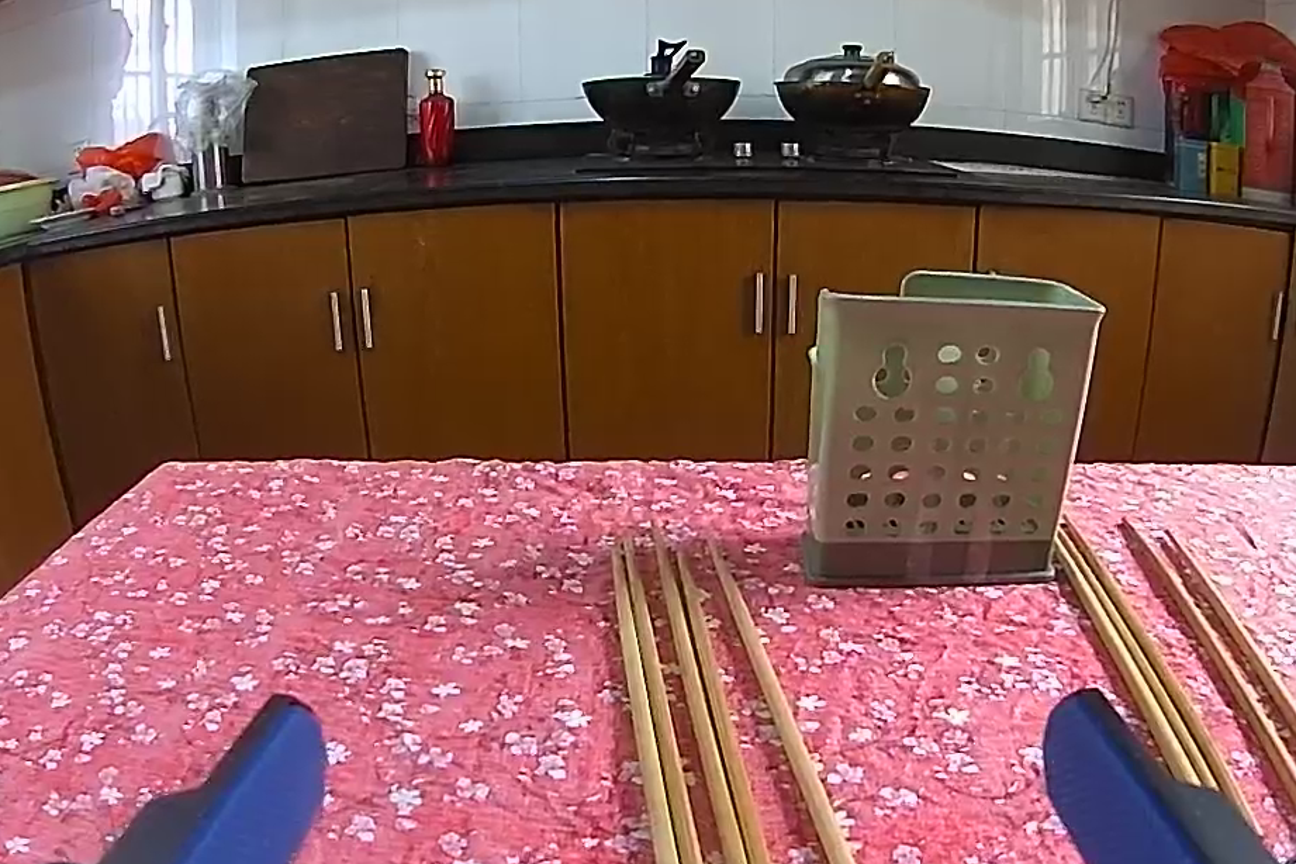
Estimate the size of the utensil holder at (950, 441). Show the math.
Physical size ≈ 15.7 cm
Edges: (943, 584), (962, 273)
Size in pixels = √((962 − 943)² + (584 − 273)²) = 312 px
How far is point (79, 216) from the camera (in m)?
1.594
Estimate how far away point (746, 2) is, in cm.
182.3
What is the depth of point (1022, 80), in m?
1.920
